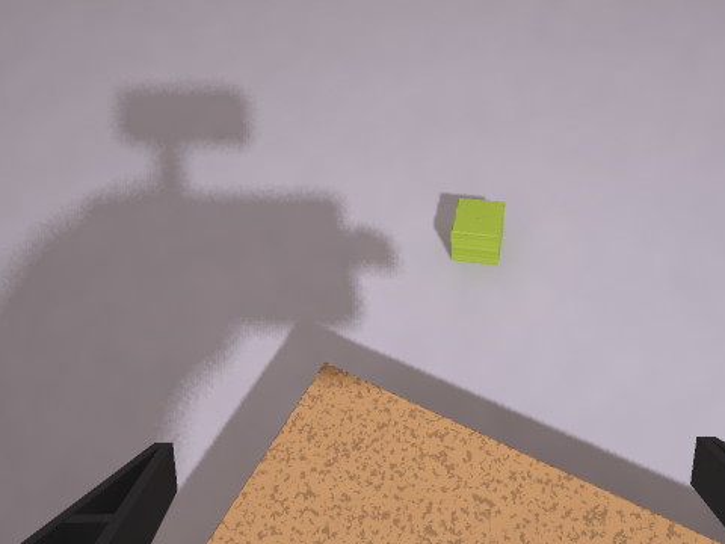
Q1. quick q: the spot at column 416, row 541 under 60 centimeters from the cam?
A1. Yep

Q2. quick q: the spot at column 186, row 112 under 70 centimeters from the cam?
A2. Yep

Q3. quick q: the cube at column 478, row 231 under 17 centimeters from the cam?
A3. Nope

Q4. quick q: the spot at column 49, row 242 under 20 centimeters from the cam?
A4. Nope

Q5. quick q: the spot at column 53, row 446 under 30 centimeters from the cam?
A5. Nope

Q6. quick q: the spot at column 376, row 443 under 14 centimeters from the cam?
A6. Nope

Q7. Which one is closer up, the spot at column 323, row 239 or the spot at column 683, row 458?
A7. The spot at column 683, row 458

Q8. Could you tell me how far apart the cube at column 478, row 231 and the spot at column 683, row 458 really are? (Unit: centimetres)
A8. Around 17.3 centimeters

